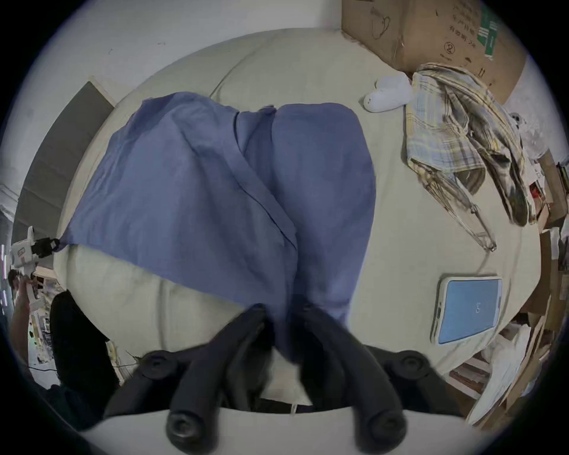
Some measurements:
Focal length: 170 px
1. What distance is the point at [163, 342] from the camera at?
around 126 mm
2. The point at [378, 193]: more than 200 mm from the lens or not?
no
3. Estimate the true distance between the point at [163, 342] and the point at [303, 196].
around 218 mm
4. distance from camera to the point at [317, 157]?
around 155 mm
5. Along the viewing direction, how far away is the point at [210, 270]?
around 137 mm
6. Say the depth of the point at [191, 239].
around 143 mm
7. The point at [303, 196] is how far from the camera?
around 147 mm
